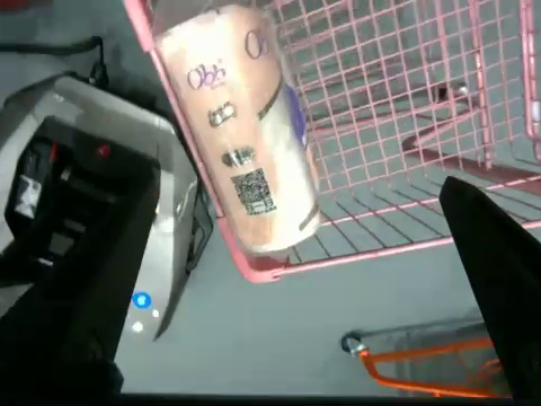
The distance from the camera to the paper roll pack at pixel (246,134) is 28.6 cm.
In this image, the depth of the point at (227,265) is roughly 114.9 cm.
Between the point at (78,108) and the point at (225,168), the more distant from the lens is the point at (78,108).
